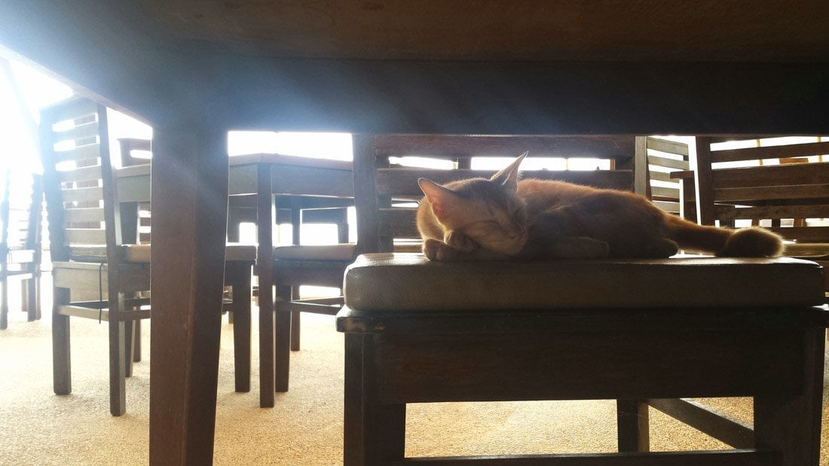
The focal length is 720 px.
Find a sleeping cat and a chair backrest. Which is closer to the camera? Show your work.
Sleeping cat: at (564, 223), depth ≈ 78.2 cm
Chair backrest: at (403, 189), depth ≈ 116.3 cm
Comparison: 78.2 < 116.3
Closer: sleeping cat
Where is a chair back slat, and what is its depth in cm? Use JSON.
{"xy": [505, 147], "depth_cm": 121.6}
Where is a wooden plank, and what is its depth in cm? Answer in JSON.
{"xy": [582, 381], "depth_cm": 65.0}
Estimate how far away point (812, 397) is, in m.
0.655
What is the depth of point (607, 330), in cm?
62.8
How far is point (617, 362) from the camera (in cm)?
64.9
